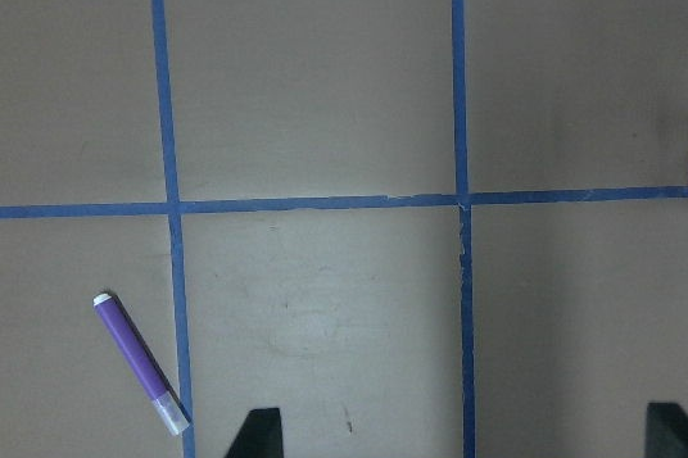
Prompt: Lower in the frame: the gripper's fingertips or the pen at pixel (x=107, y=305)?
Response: the gripper's fingertips

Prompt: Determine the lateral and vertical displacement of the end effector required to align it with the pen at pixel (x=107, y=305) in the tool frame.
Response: left: 0.270 m and down: 0.064 m

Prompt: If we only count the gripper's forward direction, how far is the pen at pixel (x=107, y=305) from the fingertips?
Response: 0.327 m

